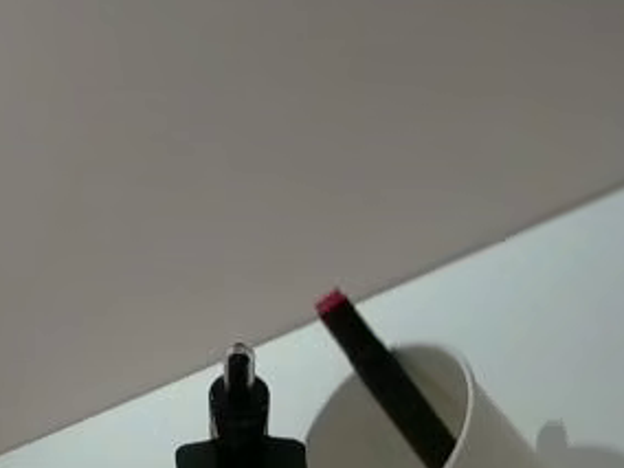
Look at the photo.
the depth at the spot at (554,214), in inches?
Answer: 20.5 inches
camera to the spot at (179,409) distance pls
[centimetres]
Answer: 69.0 centimetres
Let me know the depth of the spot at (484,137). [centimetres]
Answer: 49.4 centimetres
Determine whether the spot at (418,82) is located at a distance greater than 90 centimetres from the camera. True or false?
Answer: False
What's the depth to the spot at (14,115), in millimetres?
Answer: 554 millimetres
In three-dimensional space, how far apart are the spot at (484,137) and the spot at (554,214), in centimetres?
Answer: 6.7 centimetres
